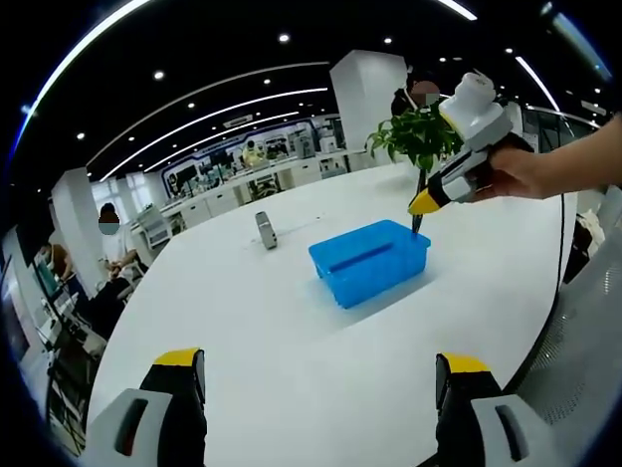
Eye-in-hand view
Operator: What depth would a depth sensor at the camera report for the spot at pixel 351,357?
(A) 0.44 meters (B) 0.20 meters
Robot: B
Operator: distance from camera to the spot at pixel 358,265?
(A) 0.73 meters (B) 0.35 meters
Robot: B
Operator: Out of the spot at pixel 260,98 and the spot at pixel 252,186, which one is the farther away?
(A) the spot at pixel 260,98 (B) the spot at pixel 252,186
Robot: B
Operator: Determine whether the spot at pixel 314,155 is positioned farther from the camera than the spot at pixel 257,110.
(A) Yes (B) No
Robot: B
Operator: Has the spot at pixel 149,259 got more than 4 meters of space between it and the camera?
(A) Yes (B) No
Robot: B
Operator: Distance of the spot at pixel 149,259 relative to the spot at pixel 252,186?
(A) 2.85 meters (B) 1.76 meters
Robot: A
